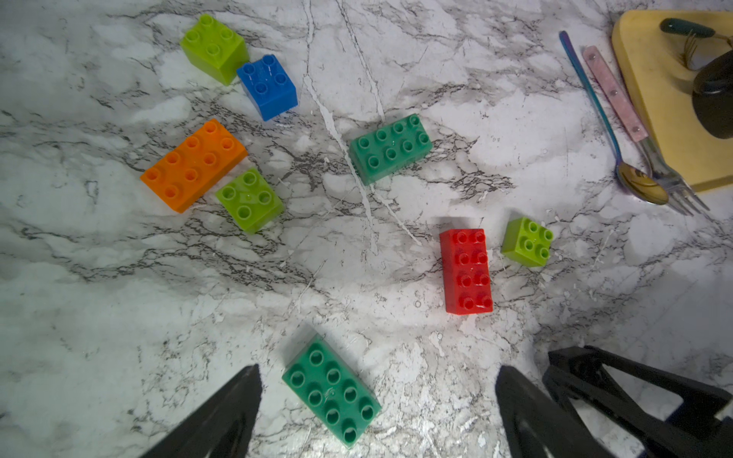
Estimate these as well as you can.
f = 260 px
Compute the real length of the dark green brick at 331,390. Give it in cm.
6.3 cm end to end.
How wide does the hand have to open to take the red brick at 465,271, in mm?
Maybe 35 mm.
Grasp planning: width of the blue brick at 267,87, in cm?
3.3 cm, roughly.
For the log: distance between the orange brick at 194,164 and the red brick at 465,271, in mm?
approx 212 mm
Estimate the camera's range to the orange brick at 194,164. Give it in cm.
18.0 cm.
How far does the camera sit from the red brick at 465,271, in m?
0.200 m, roughly.
